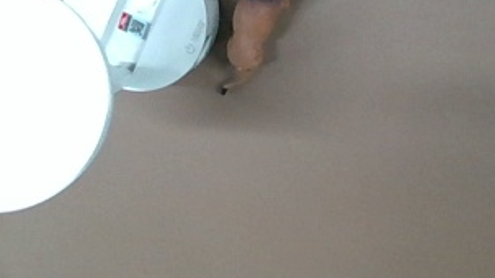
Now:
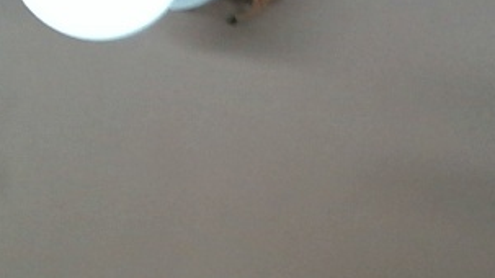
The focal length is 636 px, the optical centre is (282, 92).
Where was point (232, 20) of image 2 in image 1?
[222, 90]
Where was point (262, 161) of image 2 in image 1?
[282, 245]
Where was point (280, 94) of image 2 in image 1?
[291, 167]
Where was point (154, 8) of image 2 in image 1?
[75, 161]
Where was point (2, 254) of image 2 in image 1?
out of view
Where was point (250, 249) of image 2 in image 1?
out of view
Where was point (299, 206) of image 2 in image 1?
out of view
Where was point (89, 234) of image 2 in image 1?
out of view
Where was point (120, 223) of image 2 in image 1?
out of view
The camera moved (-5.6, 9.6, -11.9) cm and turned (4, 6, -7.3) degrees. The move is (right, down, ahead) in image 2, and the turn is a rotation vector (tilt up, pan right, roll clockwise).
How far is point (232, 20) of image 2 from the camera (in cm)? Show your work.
In image 1: (222, 90)
Lens distortion: small
Corrected for the turn = (222, 90) rotated by (-4, -6, 7.3) degrees = (152, 123)
Disparity in y = 123 - 20 = 103 px
Pixels from centre = 123 - 92 = 31 px
Depth = (focal length * move down - pixels from centre * move ahead) / disparity = (636 * 9.6 - 31 * (-11.9)) / 103 = (6105.6 - (-368.9)) / 103 = 6474.5 / 103 = 62.9 cm
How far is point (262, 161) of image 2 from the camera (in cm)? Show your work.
In image 1: (282, 245)
Lens distortion: small
Corrected for the turn = (282, 245) rotated by (-4, -6, 7.3) degrees = (192, 288)
Disparity in y = 288 - 161 = 127 px
Pixels from centre = 288 - 92 = 196 px
Depth = (focal length * move down - pixels from centre * move ahead) / disparity = (636 * 9.6 - 196 * (-11.9)) / 127 = (6105.6 - (-2332.4)) / 127 = 8438 / 127 = 66.4 cm
